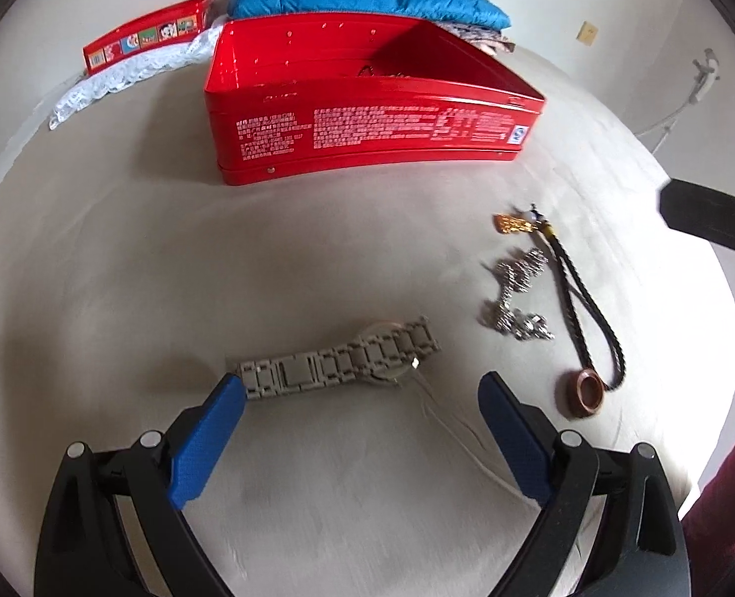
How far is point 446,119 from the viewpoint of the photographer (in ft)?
0.577

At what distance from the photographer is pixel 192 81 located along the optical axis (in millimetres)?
245

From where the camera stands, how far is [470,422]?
0.129 metres

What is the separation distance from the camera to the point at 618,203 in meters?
0.246

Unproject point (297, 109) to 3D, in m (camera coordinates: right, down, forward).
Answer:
(-0.038, -0.104, 0.141)

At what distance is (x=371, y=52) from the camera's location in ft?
0.968

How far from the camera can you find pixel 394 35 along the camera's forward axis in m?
0.278

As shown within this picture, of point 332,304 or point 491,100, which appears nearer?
point 332,304

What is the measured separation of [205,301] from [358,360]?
0.081 metres

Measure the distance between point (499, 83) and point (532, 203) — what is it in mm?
137

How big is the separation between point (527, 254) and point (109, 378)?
0.255 metres

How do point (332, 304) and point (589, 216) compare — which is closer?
point (332, 304)

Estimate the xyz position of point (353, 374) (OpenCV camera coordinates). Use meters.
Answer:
(-0.006, 0.034, 0.132)

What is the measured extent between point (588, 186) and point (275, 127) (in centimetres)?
30.1

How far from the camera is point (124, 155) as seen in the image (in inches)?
7.07

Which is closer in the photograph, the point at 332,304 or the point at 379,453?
the point at 379,453

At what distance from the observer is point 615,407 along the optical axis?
0.139 meters

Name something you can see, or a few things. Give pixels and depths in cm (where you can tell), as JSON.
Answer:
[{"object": "silver chain", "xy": [506, 321]}, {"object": "silver metal watch", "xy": [341, 362], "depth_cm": 13.4}, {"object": "brown ring", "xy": [585, 395]}, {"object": "amber charm", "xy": [575, 312], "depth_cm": 16.2}]
